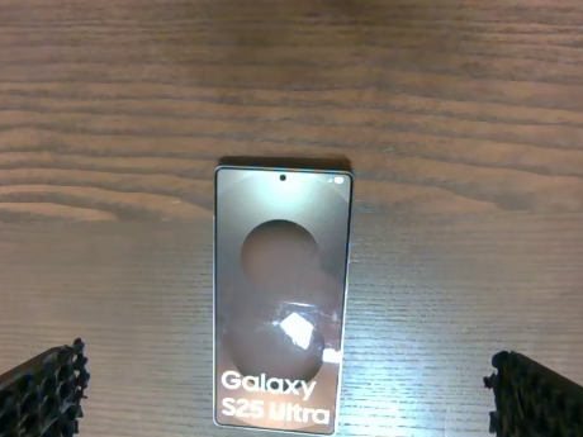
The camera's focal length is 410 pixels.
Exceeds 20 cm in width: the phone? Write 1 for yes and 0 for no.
0

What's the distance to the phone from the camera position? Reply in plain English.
Maybe 23 cm.

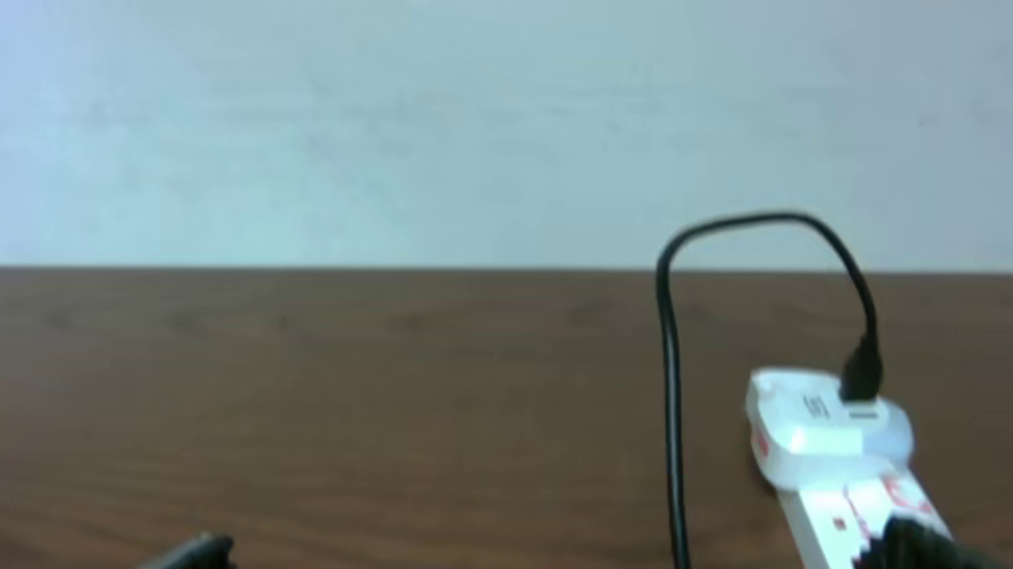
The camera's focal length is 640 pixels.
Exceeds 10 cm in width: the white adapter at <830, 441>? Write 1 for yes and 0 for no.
0

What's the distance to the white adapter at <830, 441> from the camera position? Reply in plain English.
Maybe 30 cm.

